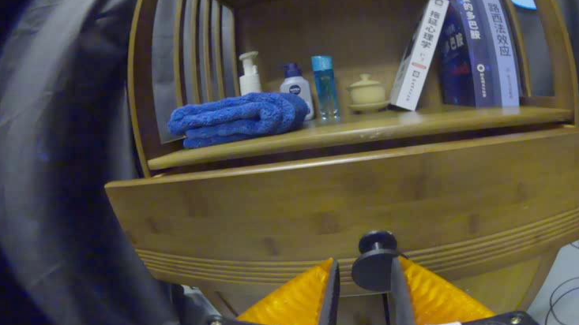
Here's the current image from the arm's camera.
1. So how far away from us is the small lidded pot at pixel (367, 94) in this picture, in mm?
It's roughly 446mm from the lens.
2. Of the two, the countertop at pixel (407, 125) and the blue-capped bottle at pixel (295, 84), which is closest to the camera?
It looks like the countertop is nearer.
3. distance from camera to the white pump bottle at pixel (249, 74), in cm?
51.4cm.
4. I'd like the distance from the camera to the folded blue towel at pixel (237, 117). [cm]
30.8cm.
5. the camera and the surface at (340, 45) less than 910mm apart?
yep
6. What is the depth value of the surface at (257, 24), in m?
Its depth is about 0.554m.
